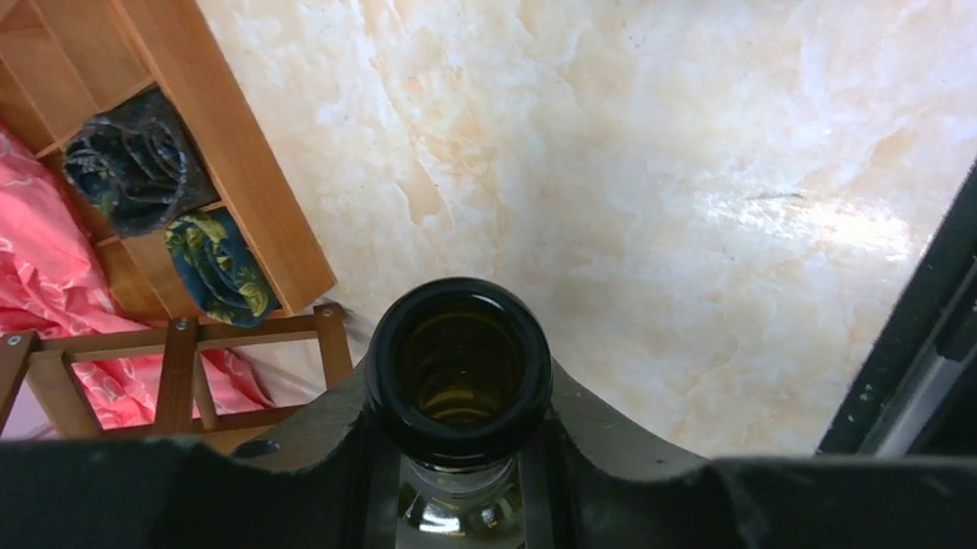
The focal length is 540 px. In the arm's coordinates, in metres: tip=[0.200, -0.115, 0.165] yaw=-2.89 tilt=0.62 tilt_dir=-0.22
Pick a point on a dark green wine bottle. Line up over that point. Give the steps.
Dark green wine bottle: pixel (460, 369)
Spot straight below the gripper: (634, 165)
Gap right in the image ≈ 0.016 m (measured in the arm's xy plane; from this camera angle, the point appears left of the landing spot)
Gap up in the image ≈ 0.021 m (measured in the arm's xy plane; from this camera angle, the point appears below the landing spot)
Image right, in the arm's axes = (cos(yaw), sin(yaw)) = (cos(-2.89), sin(-2.89)) = (-0.969, -0.249)
Image up, in the arm's axes = (-sin(yaw), cos(yaw)) = (0.249, -0.969)
Move = gap right * image right + gap up * image up = 0.016 * (-0.969, -0.249) + 0.021 * (0.249, -0.969) = (-0.010, -0.024) m
Target = tip + move = (0.200, -0.115) + (-0.010, -0.024) = (0.190, -0.139) m
Distance to move = sqrt((-0.010)^2 + (-0.024)^2) = 0.026 m
Lined up already (within 0.02 m)? 0.026 >= 0.02, so no
